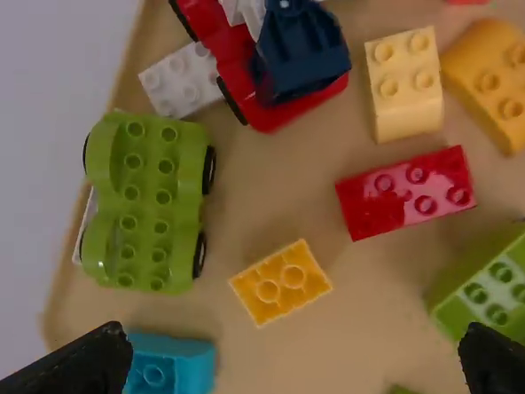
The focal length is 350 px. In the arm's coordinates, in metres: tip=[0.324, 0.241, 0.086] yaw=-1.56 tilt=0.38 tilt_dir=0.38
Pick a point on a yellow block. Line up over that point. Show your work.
Yellow block: pixel (277, 286)
Where the gripper would land: (317, 263)
Offset right in the image ≈ -0.022 m
Offset up in the image ≈ -0.014 m
Image right, in the arm's axes = (cos(yaw), sin(yaw)) = (cos(-1.56), sin(-1.56)) = (0.011, -1.000)
Image up, in the arm's axes = (-sin(yaw), cos(yaw)) = (1.000, 0.011)
Move = offset right × image right + offset up × image up = -0.022 × (0.011, -1.000) + (-0.014) × (1.000, 0.011) = (-0.014, 0.022) m
Goal = tip + move = (0.324, 0.241) + (-0.014, 0.022) = (0.310, 0.263) m
Distance to move = √((-0.014)² + 0.022²) = 0.026 m
Lined up already (within 0.02 m)? 0.026 ≥ 0.02, so no
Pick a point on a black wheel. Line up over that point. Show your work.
Black wheel: pixel (222, 84)
Where the gripper would land: (317, 263)
Offset right in the image ≈ -0.047 m
Offset up in the image ≈ 0.092 m
Image right, in the arm's axes = (cos(yaw), sin(yaw)) = (cos(-1.56), sin(-1.56)) = (0.011, -1.000)
Image up, in the arm's axes = (-sin(yaw), cos(yaw)) = (1.000, 0.011)
Move = offset right × image right + offset up × image up = -0.047 × (0.011, -1.000) + 0.092 × (1.000, 0.011) = (0.091, 0.048) m
Goal = tip + move = (0.324, 0.241) + (0.091, 0.048) = (0.415, 0.289) m
Distance to move = √(0.091² + 0.048²) = 0.103 m
Lined up already (within 0.02 m)? 0.103 ≥ 0.02, so no
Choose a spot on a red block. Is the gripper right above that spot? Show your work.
Red block: pixel (424, 188)
Where the gripper would land: (317, 263)
Offset right in the image ≈ 0.053 m
Offset up in the image ≈ 0.039 m
Image right, in the arm's axes = (cos(yaw), sin(yaw)) = (cos(-1.56), sin(-1.56)) = (0.011, -1.000)
Image up, in the arm's axes = (-sin(yaw), cos(yaw)) = (1.000, 0.011)
Move = offset right × image right + offset up × image up = 0.053 × (0.011, -1.000) + 0.039 × (1.000, 0.011) = (0.040, -0.053) m
Goal = tip + move = (0.324, 0.241) + (0.040, -0.053) = (0.364, 0.188) m
Distance to move = √(0.040² + (-0.053)²) = 0.066 m
Lined up (within 0.02 m)? 0.066 ≥ 0.02, so no
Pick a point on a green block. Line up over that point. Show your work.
Green block: pixel (148, 163)
Where the gripper would land: (317, 263)
Offset right in the image ≈ -0.087 m
Offset up in the image ≈ 0.053 m
Image right, in the arm's axes = (cos(yaw), sin(yaw)) = (cos(-1.56), sin(-1.56)) = (0.011, -1.000)
Image up, in the arm's axes = (-sin(yaw), cos(yaw)) = (1.000, 0.011)
Move = offset right × image right + offset up × image up = -0.087 × (0.011, -1.000) + 0.053 × (1.000, 0.011) = (0.052, 0.088) m
Goal = tip + move = (0.324, 0.241) + (0.052, 0.088) = (0.376, 0.329) m
Distance to move = √(0.052² + 0.088²) = 0.102 m
Lined up already (within 0.02 m)? 0.102 ≥ 0.02, so no
